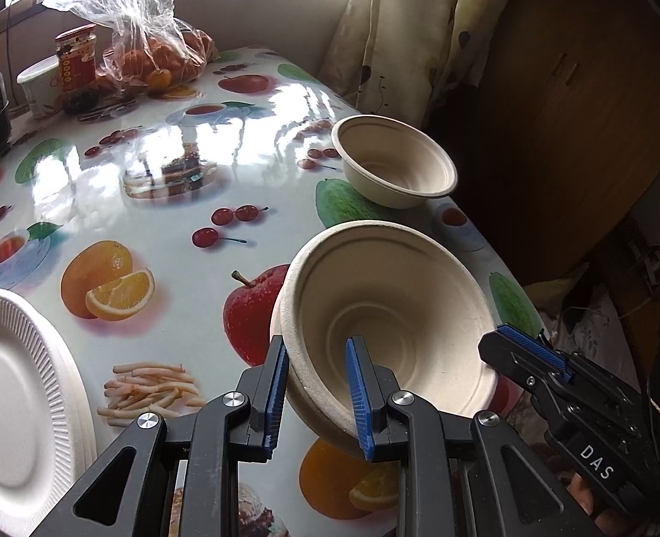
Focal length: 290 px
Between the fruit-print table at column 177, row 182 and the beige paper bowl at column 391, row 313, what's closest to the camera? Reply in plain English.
Out of the fruit-print table at column 177, row 182 and the beige paper bowl at column 391, row 313, closest to the camera is the beige paper bowl.
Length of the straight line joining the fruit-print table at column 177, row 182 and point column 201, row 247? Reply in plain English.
distance from the fruit-print table at column 177, row 182 to point column 201, row 247 is roughly 8.0 centimetres
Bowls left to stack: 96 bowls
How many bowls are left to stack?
96 bowls.
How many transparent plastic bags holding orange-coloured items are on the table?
There is one such bag on the table.
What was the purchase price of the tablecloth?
The photograph cannot show its price.
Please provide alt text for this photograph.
Black and blue gripper jaws reach towards beige bowls on a table covered with a fruit-patterned cloth.
